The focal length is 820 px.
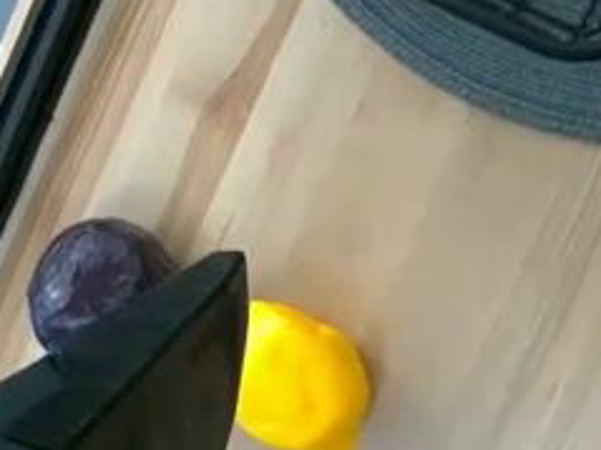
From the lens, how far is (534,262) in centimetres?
31.5

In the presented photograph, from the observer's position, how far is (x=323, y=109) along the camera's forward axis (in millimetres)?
348

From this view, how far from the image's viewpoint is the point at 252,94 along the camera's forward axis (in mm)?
361

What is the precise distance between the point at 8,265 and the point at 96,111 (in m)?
0.086

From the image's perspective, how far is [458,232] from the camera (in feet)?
1.070

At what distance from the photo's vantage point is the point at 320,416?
30.9 cm

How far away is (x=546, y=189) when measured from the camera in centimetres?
31.2

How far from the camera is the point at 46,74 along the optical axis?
0.386 m

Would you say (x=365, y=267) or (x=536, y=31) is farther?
(x=365, y=267)

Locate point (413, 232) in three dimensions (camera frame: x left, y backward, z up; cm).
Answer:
(-4.7, -33.3, -0.3)

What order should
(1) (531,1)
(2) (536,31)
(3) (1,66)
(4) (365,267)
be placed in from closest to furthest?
(2) (536,31) < (1) (531,1) < (4) (365,267) < (3) (1,66)

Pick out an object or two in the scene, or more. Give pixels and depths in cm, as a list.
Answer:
- plum (96, 285): 33.5 cm
- lemon (297, 378): 31.2 cm

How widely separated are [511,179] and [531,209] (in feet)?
0.047

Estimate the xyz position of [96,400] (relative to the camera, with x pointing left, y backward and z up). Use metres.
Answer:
(0.016, -0.069, -0.014)

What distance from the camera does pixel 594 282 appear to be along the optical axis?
0.306 metres

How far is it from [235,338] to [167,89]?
0.955ft

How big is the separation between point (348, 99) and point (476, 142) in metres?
0.058

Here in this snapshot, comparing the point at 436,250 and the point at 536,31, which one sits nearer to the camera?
the point at 536,31
